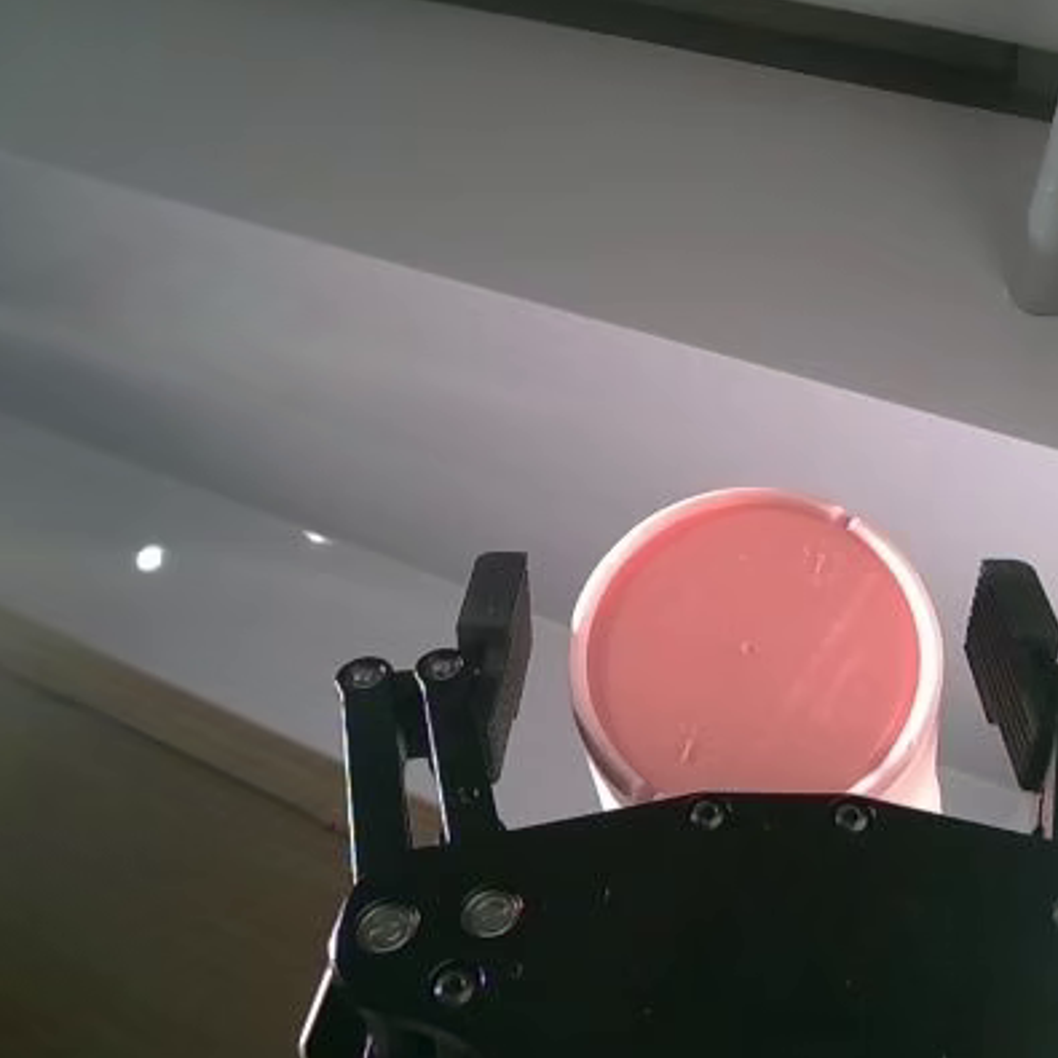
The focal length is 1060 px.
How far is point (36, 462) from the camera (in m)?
1.383
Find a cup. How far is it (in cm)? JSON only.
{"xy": [748, 662], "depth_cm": 14.7}
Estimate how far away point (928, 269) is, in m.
0.804
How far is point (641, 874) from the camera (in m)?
0.109
